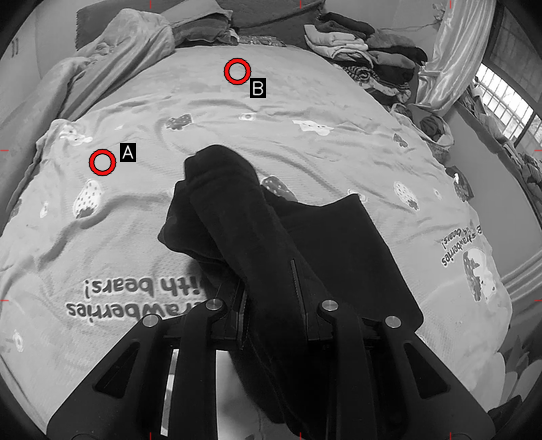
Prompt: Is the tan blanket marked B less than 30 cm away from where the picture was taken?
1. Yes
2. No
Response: 2. No

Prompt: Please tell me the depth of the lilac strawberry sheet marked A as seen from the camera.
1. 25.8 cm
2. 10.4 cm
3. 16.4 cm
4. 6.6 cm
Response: 1. 25.8 cm

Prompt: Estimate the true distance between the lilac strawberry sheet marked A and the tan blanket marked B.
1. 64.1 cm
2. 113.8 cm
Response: 1. 64.1 cm

